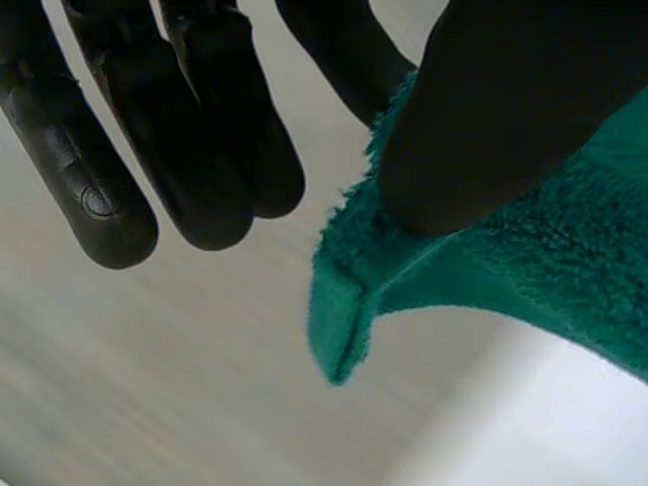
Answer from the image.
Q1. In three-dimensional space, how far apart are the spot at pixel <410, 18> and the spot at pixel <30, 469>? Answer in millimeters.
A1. 515 mm.

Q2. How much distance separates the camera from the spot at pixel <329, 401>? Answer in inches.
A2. 22.3 in.

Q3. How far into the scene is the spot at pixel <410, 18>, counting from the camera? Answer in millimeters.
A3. 550 mm.

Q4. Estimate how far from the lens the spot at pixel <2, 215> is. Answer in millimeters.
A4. 503 mm.

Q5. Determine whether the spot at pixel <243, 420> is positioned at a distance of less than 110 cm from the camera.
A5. Yes.

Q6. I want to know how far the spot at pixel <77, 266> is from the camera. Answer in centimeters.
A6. 51.7 cm.

